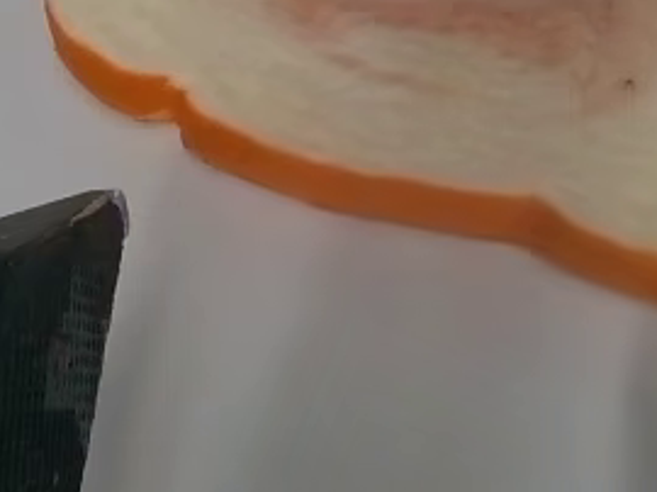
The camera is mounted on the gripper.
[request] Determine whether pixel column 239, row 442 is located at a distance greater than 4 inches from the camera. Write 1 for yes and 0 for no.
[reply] 1
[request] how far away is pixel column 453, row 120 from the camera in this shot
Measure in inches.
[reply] 6 inches
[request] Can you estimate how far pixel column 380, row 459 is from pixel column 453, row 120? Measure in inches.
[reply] 2 inches
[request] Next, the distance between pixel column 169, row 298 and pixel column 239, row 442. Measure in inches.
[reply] 1 inch
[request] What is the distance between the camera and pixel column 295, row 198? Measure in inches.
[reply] 6 inches
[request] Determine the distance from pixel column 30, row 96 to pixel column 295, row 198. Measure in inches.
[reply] 2 inches
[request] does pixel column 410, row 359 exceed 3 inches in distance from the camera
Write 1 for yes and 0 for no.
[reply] 1
